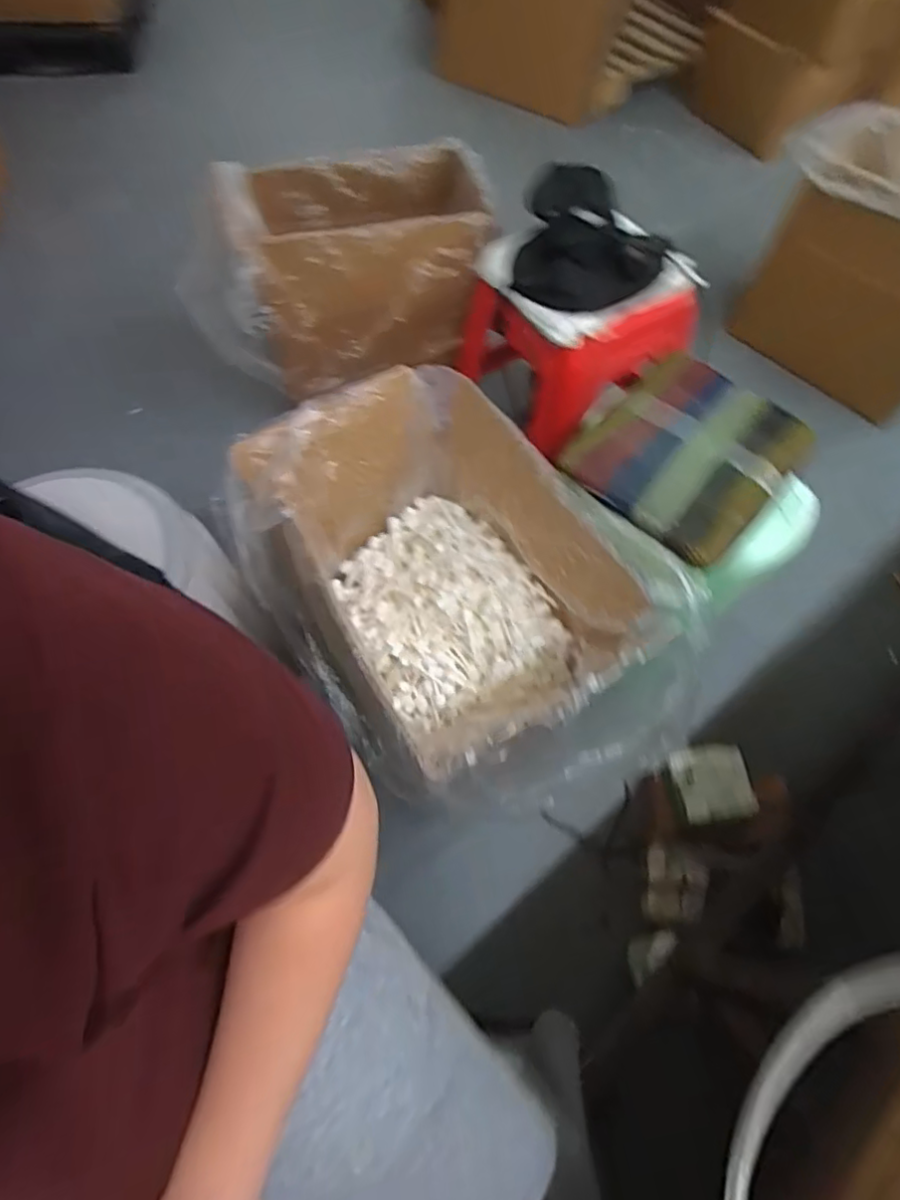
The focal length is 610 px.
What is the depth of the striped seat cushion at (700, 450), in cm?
83.3
